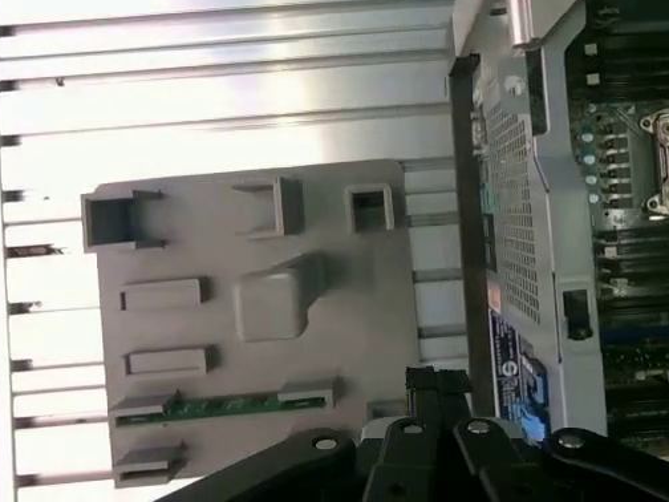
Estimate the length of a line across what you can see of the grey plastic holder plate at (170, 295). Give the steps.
Real span: about 21.5 cm
Edges: (104, 334), (415, 305)
Apparent span = sqrt((415 - 104)^2 + (334 - 305)^2) = 312 px
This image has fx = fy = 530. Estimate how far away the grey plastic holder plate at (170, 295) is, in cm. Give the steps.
Distance = focal length * real span / apparent span = 530 * 21.5 / 312 = 36.5 cm
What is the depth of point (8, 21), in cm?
37.4
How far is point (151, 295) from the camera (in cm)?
35.3
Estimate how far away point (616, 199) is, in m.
0.359
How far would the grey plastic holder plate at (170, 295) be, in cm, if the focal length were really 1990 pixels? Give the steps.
Distance = focal length * real span / apparent span = 1990 * 21.5 / 312 = 137.1 cm
